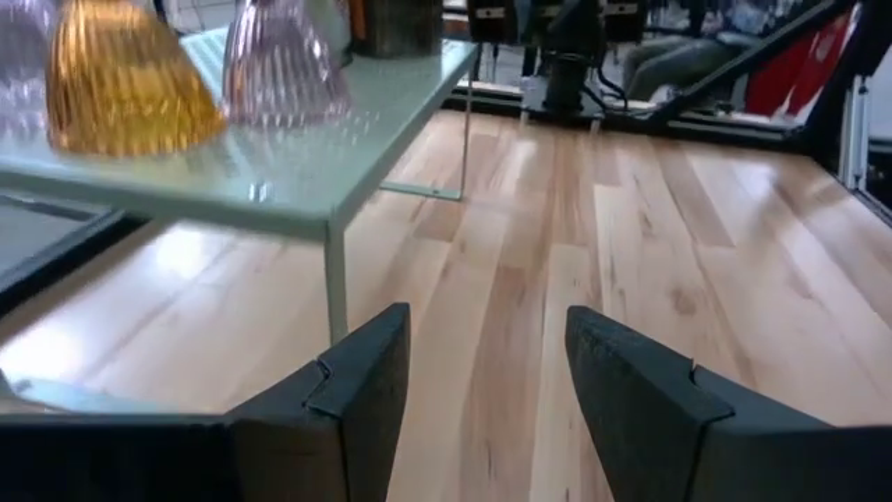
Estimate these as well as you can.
(1) Report the horizontal and vertical correction that brings the gripper in line with the amber holder at x=120, y=77. Use centimetres. Roughly is fine. Format: JSON Positive means right and down.
Solution: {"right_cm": -14, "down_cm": -6}
(2) Along the gripper's forward direction, how far do the fingertips have left to the amber holder at x=120, y=77? Use centimetres. Roughly is fine. Format: JSON
Solution: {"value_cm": 10}
